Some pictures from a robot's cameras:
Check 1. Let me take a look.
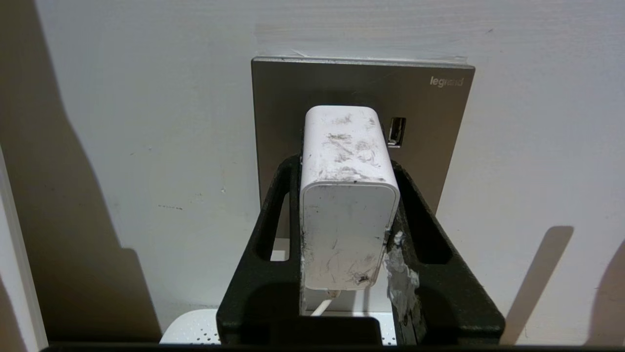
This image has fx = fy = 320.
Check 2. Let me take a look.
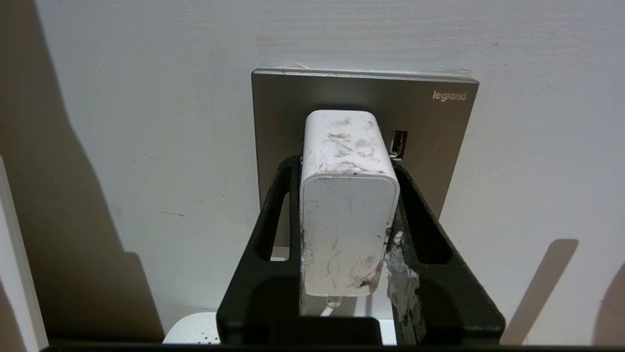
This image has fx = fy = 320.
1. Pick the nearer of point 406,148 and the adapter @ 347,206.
the adapter @ 347,206
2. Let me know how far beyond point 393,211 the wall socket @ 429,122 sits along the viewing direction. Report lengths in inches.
1.3 inches
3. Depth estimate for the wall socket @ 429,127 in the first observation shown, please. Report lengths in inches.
5.4 inches
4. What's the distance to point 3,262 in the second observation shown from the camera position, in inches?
4.3 inches
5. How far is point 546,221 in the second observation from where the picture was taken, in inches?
6.4 inches
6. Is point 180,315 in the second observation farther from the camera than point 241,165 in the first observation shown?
yep
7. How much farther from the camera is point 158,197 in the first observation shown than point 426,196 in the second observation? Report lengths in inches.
0.9 inches
